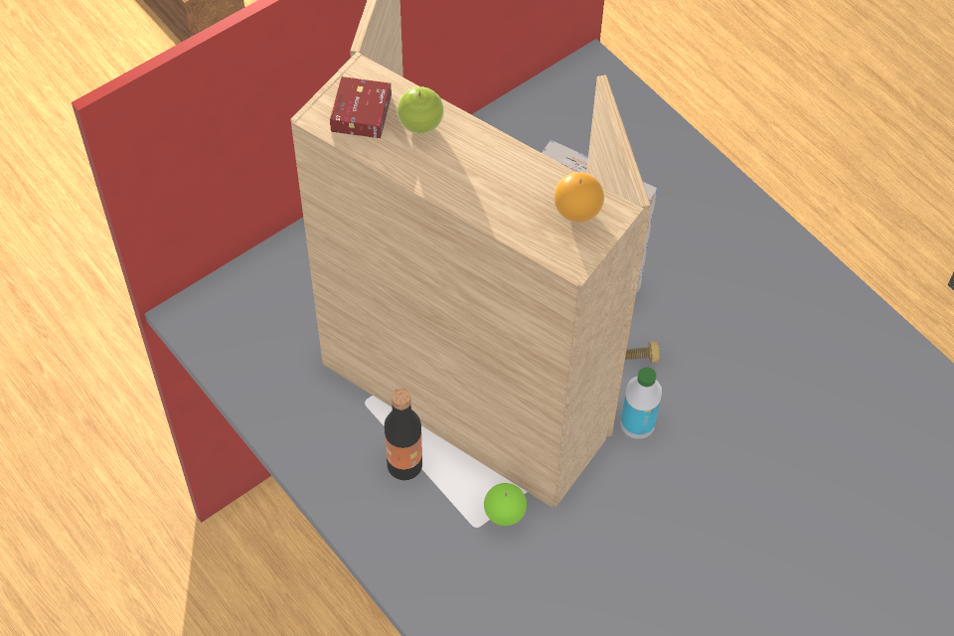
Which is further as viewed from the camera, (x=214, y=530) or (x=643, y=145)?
(x=214, y=530)

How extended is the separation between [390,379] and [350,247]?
0.338 metres

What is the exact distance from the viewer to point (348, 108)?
2298 mm

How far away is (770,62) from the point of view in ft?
14.400

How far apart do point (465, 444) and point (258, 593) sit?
98.9 centimetres

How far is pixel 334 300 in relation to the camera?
266.1 centimetres

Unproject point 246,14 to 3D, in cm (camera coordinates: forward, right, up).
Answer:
(255.7, -35.8, 47.2)

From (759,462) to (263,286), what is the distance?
93.3 cm

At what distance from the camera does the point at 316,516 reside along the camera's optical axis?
107.14 inches

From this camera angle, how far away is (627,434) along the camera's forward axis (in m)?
2.808

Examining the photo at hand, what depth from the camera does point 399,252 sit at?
94.79 inches

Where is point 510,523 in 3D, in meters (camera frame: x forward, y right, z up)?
(2.682, 0.054, -0.335)

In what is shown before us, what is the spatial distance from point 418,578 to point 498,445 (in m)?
0.251

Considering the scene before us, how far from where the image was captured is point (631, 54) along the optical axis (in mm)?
4398

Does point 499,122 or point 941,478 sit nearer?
point 941,478

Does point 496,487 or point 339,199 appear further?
point 496,487

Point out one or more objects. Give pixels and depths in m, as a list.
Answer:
- bottle (641, 404): 2.710 m

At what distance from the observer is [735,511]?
8.974ft
